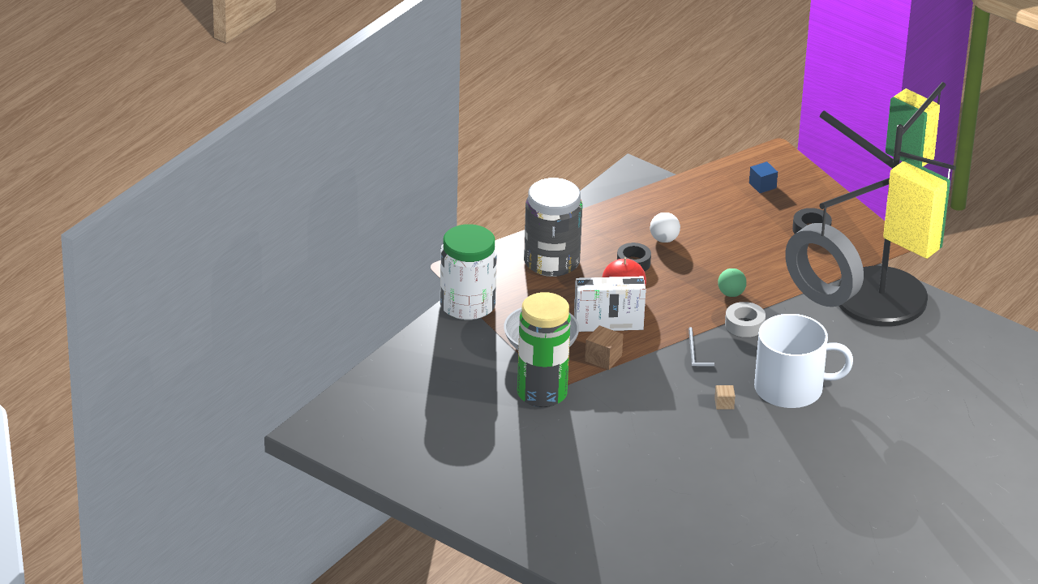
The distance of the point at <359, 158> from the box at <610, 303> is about 0.56 metres.
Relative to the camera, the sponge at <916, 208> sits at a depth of 4.73 metres.
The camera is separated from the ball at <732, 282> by 4.88 metres.
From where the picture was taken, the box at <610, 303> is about 4.81 metres away.
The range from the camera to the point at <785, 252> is 4.76 metres.
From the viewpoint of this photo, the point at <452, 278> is 4.81 metres away.
